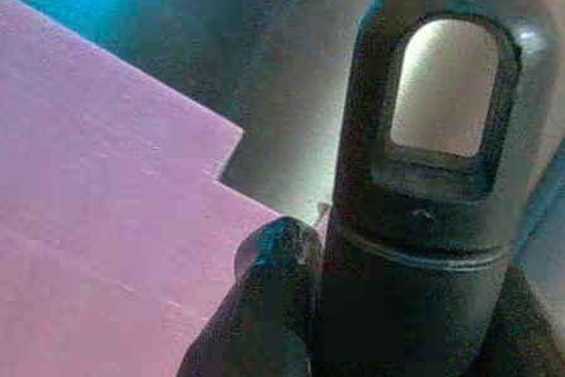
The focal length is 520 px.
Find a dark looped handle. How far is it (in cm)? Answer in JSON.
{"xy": [415, 199], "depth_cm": 5.7}
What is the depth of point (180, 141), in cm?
27.8
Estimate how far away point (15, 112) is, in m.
0.254
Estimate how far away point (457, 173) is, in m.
0.062
